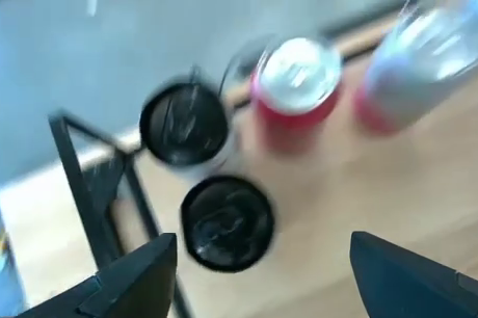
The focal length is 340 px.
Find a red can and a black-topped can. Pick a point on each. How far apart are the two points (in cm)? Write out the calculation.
Red can: pixel (297, 76), depth ≈ 22.1 cm
Black-topped can: pixel (188, 135), depth ≈ 19.1 cm
Gap in the image plane ≈ 8.0 cm
Depth gap = 22.1 - 19.1 = 3.0 cm
Distance = √(gap in the image plane² + depth gap²) = √(8.0² + 3.0²) = 8.5 cm
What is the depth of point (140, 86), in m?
1.32
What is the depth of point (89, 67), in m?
1.35
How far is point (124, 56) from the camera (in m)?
1.35
